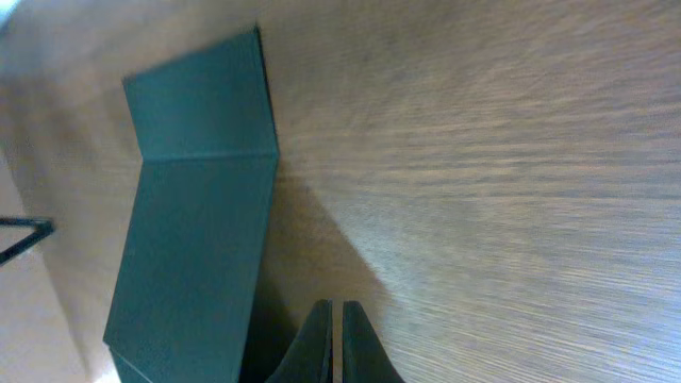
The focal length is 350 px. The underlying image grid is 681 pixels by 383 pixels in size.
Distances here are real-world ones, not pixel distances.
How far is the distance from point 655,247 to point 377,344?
0.121 m

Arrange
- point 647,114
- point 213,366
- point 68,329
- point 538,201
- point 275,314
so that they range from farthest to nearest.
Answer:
point 68,329, point 275,314, point 213,366, point 538,201, point 647,114

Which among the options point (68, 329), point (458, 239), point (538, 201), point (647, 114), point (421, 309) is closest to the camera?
point (647, 114)

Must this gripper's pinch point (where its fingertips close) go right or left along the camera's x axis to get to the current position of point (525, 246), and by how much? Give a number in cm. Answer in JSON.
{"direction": "right", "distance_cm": 8.3}

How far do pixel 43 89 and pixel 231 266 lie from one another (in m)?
0.493

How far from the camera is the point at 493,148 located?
0.488 feet

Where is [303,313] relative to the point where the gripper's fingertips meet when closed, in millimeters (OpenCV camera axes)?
(-25, 57, 164)

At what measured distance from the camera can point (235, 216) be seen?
244 mm

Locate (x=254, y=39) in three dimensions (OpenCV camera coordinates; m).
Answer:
(-0.053, -0.096, 0.219)

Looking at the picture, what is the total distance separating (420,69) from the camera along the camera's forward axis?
16.4 centimetres

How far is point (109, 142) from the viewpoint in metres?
0.408

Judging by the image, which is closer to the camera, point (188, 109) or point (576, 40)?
point (576, 40)

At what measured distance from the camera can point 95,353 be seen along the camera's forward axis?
2.454 ft

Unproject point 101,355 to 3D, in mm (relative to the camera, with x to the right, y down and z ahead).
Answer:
(-491, 345, 711)

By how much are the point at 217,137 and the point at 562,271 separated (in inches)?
9.37

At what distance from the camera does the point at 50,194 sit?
631 mm

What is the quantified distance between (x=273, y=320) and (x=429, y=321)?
0.144m

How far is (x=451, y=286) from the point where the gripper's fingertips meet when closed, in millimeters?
103

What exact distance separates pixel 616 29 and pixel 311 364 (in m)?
0.145

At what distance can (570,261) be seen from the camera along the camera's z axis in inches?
5.56

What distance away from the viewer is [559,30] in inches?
5.05

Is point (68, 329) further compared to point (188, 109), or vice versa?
point (68, 329)

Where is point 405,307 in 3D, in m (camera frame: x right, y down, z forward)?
(0.040, 0.068, 0.199)

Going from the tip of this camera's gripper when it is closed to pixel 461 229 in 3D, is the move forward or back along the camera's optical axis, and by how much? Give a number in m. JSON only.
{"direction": "forward", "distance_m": 0.072}

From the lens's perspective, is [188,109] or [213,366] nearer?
[213,366]

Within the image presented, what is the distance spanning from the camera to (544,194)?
14.1 cm

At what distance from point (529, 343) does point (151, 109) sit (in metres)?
0.344
